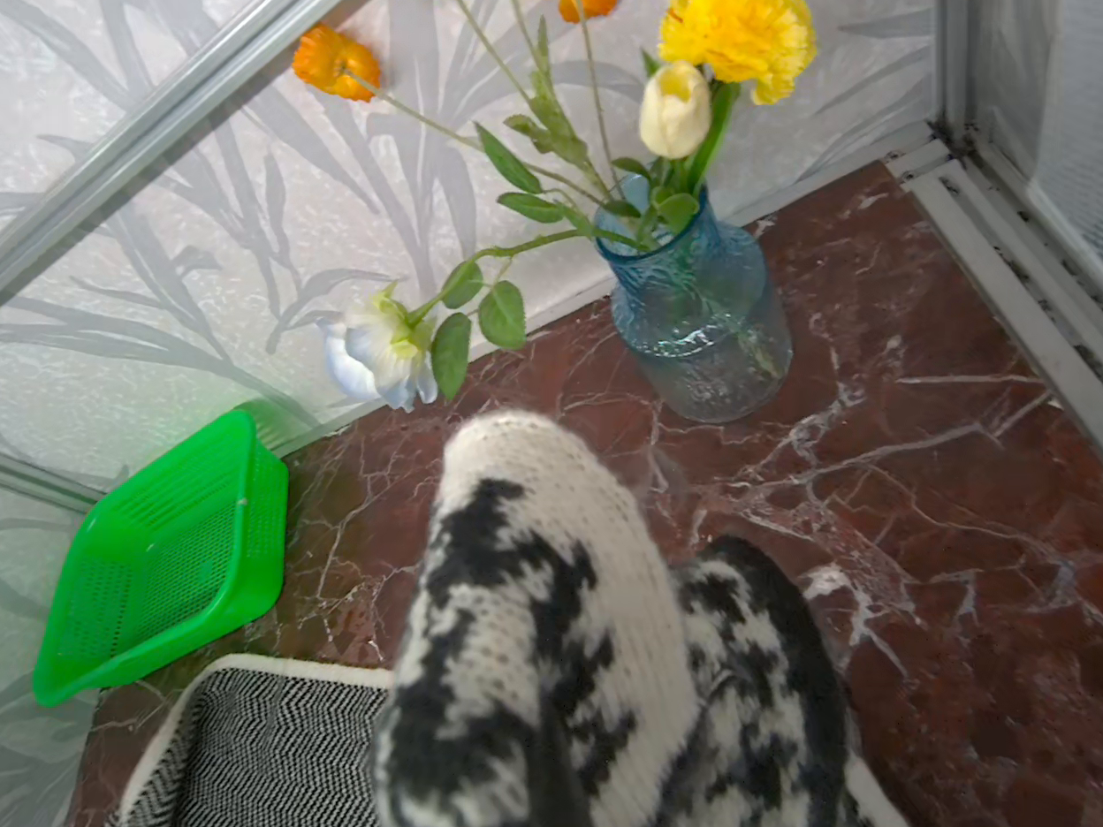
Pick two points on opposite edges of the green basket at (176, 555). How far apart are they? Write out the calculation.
True span ≈ 37.8 cm
Edge pixels: (40, 649), (287, 485)
Span in pixels = √((287 − 40)² + (649 − 485)²) = 296 px
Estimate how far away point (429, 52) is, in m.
0.494
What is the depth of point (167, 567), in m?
0.862
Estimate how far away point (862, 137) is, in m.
0.577
